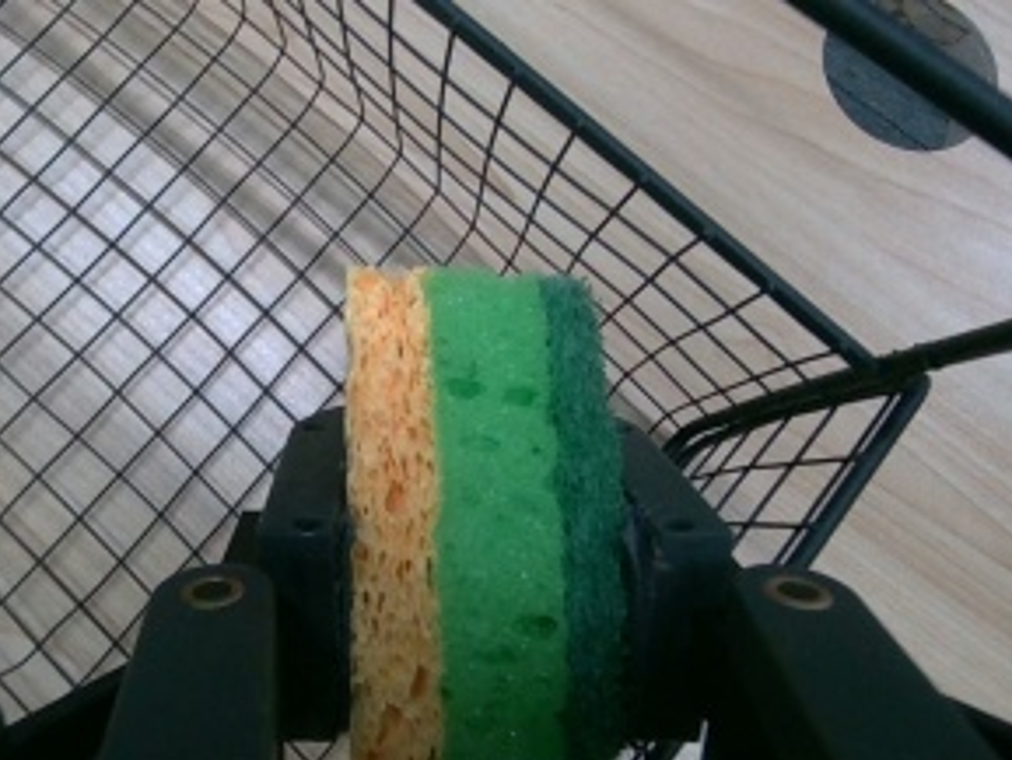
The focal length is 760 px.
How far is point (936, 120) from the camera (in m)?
0.20
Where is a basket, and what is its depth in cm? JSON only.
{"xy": [5, 260], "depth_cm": 18.1}
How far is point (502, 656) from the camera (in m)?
0.07
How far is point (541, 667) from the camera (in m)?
0.07
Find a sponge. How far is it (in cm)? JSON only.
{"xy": [488, 663], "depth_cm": 7.2}
